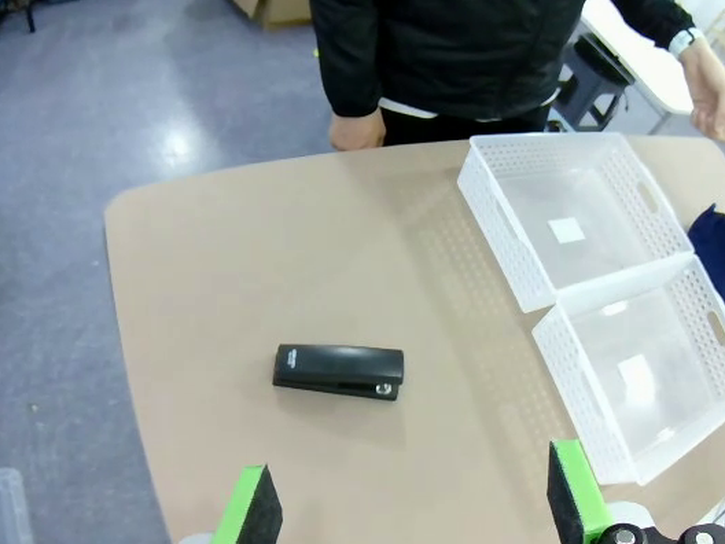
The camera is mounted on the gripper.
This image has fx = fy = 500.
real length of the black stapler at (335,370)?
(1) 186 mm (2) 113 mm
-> 2
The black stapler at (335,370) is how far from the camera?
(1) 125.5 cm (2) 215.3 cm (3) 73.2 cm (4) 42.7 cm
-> 4
